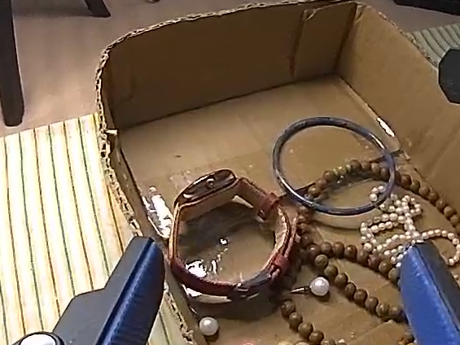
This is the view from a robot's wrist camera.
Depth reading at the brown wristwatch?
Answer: Approximately 23.1 cm
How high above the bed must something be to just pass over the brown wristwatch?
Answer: Approximately 3.6 cm
